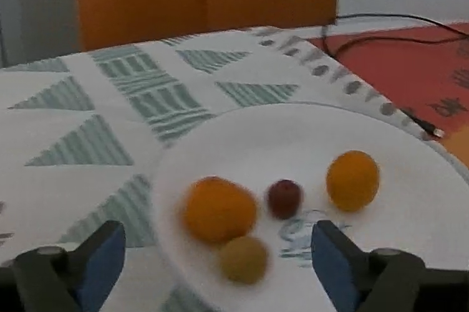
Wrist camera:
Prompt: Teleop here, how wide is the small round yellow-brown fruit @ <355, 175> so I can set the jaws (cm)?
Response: 3.5

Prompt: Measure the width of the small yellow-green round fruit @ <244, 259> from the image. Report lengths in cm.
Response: 2.7

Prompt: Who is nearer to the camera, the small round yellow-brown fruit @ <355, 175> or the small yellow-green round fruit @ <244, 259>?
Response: small yellow-green round fruit

